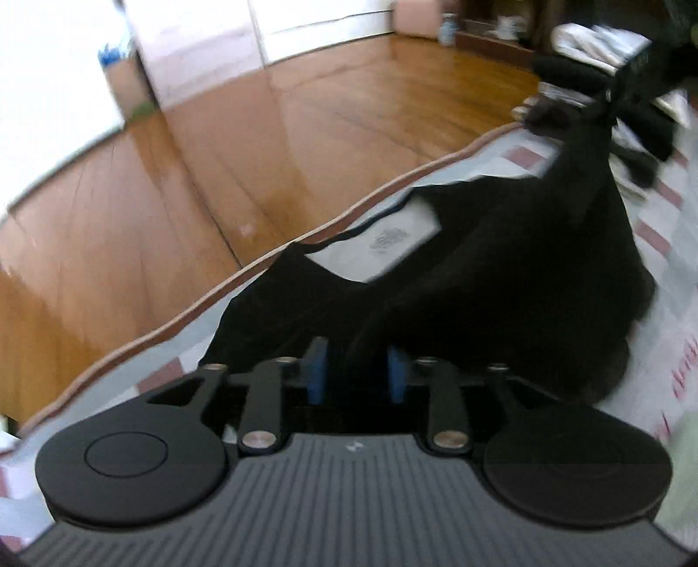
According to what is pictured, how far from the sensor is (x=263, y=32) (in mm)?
971

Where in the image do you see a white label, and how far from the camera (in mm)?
(393, 238), 383 mm

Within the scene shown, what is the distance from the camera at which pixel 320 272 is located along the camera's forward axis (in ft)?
1.174

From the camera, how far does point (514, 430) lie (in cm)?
6.1

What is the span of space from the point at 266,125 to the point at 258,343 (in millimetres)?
554

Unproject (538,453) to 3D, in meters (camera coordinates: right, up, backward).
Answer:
(0.039, -0.038, -0.053)

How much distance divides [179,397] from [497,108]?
790mm

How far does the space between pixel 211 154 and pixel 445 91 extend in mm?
578

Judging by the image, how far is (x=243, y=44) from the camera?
0.962 m

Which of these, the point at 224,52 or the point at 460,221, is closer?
the point at 460,221

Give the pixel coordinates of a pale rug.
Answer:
[672, 271]

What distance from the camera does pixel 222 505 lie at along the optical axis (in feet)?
0.146

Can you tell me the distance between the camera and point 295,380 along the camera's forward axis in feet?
0.291

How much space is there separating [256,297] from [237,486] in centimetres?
30.9

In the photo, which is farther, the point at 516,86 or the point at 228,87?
the point at 228,87

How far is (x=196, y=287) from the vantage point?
0.393m

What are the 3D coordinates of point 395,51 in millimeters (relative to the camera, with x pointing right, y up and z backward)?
(152, 828, -1010)

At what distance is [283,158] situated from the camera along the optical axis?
562 mm

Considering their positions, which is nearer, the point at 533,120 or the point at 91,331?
the point at 91,331

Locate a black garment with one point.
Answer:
(502, 284)

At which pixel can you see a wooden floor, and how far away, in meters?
[306,131], 0.622 meters
